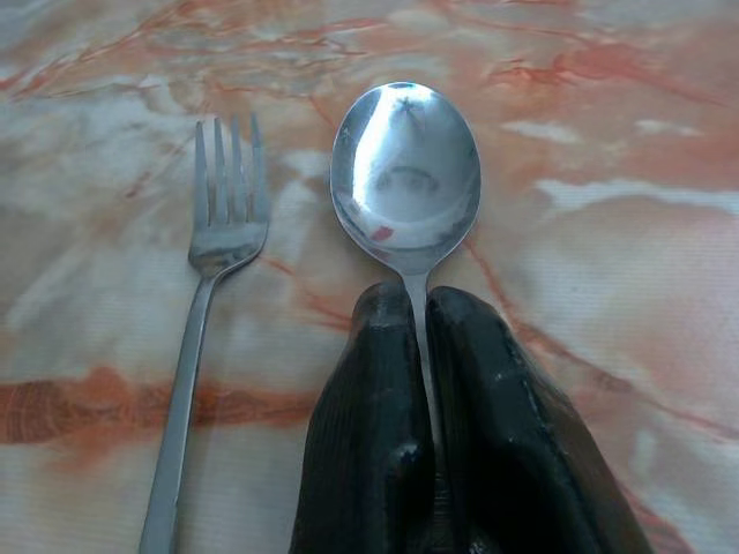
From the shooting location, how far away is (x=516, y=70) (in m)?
0.161

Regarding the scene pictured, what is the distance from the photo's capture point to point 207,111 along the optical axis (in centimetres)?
17.1

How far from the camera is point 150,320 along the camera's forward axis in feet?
0.382

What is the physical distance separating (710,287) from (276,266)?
0.341 ft

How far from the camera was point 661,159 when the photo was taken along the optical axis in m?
0.133

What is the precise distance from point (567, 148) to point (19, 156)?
0.638 feet

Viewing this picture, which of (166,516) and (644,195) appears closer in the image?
(166,516)

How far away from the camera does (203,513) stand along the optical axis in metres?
0.086

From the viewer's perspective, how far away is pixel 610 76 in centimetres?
15.9

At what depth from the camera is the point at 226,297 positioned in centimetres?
11.8

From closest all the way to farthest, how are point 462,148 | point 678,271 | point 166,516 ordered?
1. point 166,516
2. point 678,271
3. point 462,148

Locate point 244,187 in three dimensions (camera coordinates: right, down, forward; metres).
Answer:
(-0.037, -0.026, 0.136)

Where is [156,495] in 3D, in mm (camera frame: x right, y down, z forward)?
(-40, 41, 86)

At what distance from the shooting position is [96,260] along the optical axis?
13.3 centimetres

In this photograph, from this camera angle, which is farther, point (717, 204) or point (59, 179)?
point (59, 179)

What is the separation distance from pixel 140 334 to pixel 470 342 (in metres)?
0.082

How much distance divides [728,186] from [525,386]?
96 mm

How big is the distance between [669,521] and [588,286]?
1.94 inches

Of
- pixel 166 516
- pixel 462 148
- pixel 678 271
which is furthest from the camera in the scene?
pixel 462 148

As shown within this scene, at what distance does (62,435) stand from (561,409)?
0.102 meters

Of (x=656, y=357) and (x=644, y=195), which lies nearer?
(x=656, y=357)

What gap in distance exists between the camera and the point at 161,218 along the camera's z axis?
0.459 feet

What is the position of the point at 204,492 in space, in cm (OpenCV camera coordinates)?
(-3.2, 4.2, 8.8)
